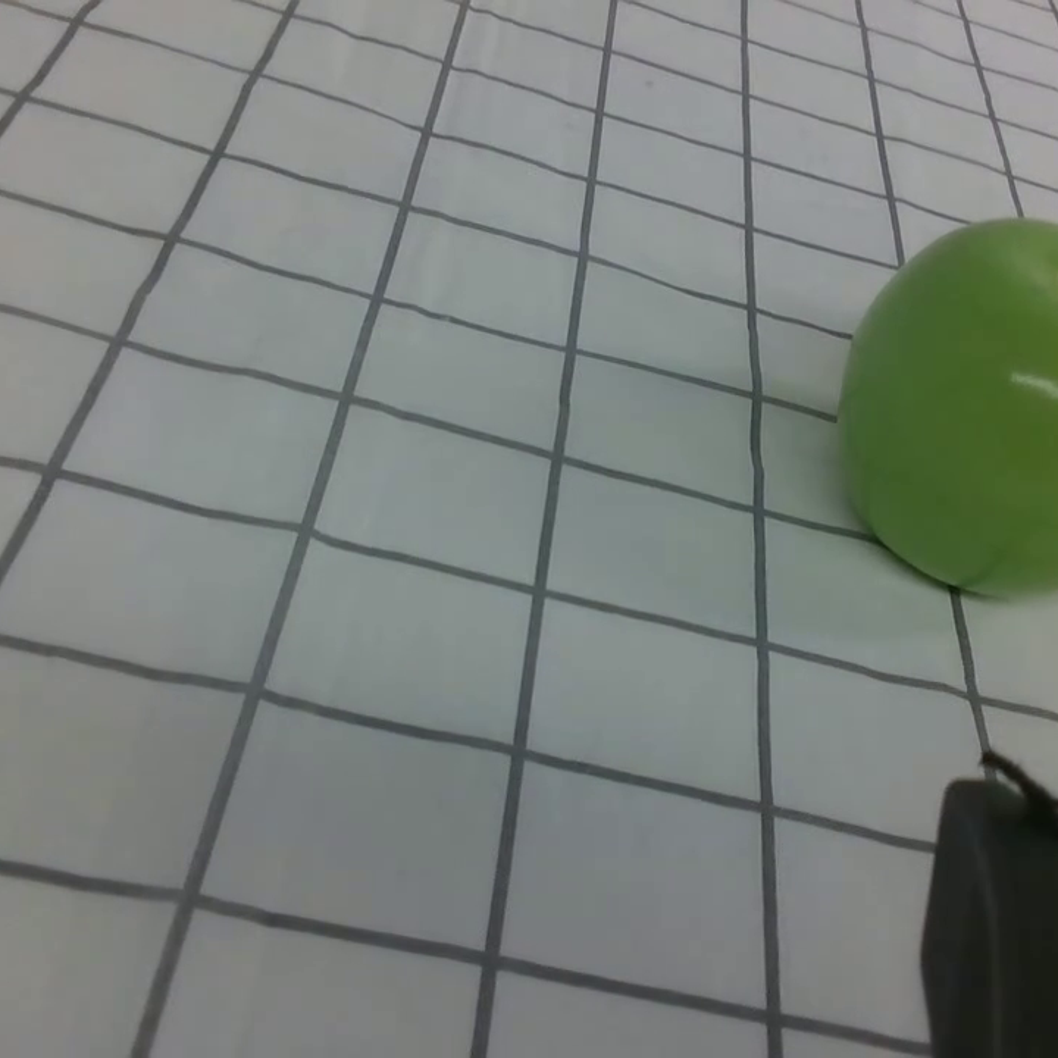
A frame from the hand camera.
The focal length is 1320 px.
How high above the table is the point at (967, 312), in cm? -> 6.1
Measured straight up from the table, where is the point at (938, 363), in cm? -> 5.2
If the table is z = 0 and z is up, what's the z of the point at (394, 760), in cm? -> 0.0
